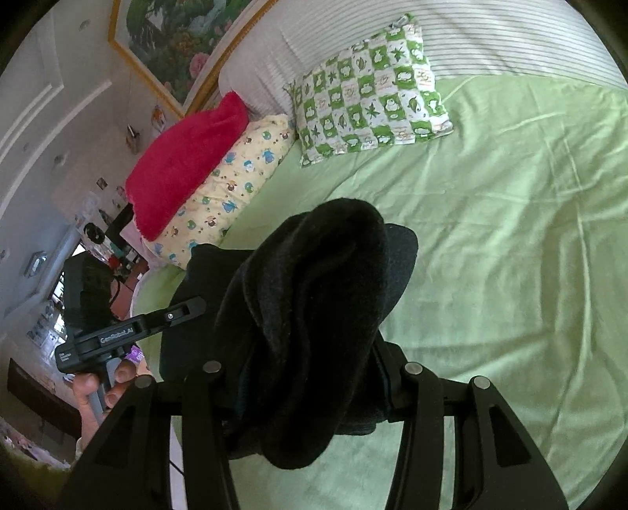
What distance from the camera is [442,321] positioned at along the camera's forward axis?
17.5 centimetres

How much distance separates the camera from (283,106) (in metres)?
0.530

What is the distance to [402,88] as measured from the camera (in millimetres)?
287

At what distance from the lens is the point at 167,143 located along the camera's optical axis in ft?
1.674

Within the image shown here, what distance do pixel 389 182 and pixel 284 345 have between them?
303 mm

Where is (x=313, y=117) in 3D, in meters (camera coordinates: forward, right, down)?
(0.427, 0.002, -0.285)

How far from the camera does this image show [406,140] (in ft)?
1.122

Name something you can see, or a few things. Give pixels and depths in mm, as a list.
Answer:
- red blanket (185,157): 506 mm
- pants (314,298): 89 mm

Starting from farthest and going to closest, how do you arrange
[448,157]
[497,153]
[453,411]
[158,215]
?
[158,215]
[448,157]
[497,153]
[453,411]

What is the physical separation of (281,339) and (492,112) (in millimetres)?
397

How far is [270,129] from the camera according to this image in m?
0.555

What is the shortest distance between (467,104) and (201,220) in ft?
1.921

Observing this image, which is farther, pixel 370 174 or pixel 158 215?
pixel 158 215

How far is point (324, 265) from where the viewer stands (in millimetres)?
84

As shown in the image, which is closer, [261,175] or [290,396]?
[290,396]

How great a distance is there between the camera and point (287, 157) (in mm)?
590

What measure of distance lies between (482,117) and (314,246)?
1.179ft

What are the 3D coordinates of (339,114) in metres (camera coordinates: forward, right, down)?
(0.386, 0.049, -0.265)
